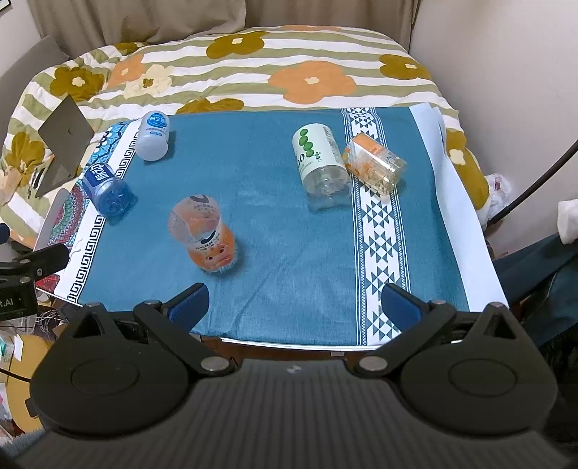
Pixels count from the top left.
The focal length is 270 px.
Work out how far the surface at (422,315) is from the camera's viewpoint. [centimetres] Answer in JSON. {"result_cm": 8.6}
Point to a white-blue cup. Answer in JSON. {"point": [154, 135]}
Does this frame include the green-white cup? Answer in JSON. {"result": true}
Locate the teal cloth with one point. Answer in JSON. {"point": [275, 173]}
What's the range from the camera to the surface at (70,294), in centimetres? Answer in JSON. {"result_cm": 30.6}
